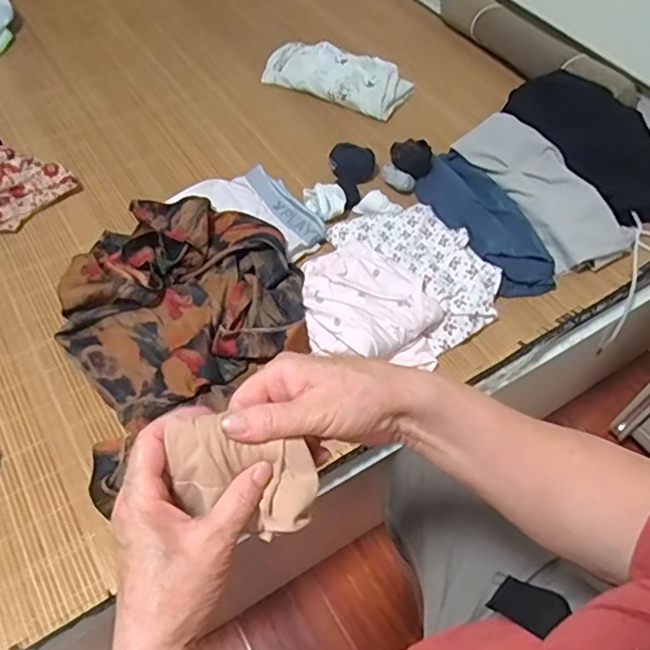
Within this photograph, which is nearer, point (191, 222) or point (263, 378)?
point (263, 378)

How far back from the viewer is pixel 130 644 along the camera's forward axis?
30.0cm

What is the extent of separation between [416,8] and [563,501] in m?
1.346

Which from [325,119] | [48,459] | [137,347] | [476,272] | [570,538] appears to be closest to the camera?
[570,538]

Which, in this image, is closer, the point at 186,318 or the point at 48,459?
the point at 48,459

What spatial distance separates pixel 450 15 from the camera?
4.272 ft

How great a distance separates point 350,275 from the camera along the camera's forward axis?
0.811 meters

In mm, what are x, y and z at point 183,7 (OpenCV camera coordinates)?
(-339, -760, 1386)

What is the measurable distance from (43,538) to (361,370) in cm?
49.7

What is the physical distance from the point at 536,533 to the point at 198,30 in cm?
131.8

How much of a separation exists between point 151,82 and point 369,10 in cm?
57.2

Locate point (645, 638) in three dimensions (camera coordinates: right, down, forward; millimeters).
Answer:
(145, 141, 261)

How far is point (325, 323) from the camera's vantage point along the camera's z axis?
76.7 centimetres

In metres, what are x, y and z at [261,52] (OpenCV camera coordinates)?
(-0.137, -0.592, 1.258)

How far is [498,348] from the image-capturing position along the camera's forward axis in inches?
32.53

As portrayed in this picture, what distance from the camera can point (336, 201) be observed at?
95.8 cm

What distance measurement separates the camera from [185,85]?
117.8cm

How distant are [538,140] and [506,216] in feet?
0.580

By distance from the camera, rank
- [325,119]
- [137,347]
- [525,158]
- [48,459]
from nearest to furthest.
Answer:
1. [48,459]
2. [137,347]
3. [525,158]
4. [325,119]

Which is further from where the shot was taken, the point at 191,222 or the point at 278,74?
the point at 278,74

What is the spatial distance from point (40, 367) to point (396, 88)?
2.731 ft

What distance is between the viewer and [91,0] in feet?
4.561

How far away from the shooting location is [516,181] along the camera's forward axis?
0.972 meters
